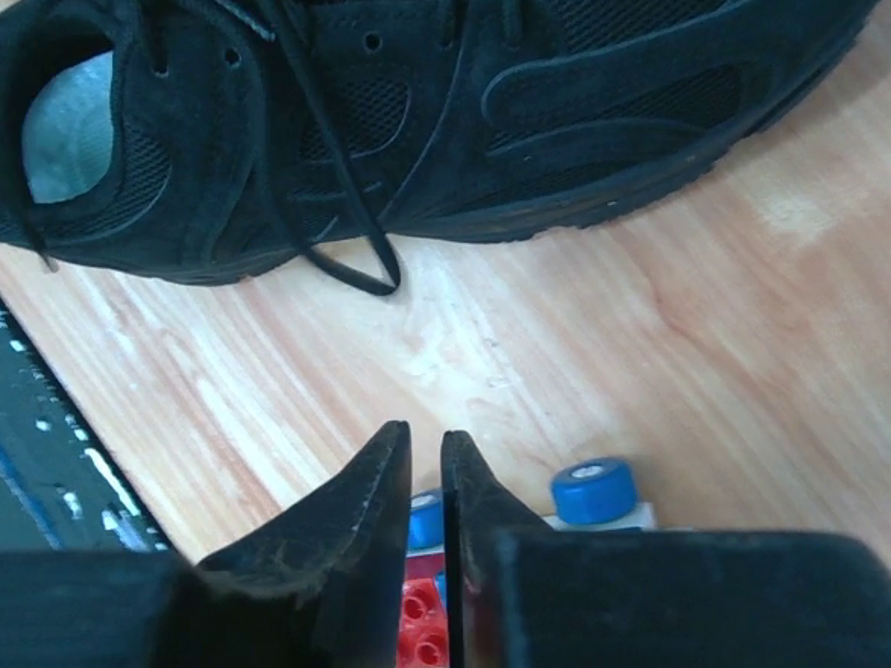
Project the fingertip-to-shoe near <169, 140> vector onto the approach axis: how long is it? Approx. 5.4cm
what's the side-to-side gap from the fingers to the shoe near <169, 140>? Left 6.0cm
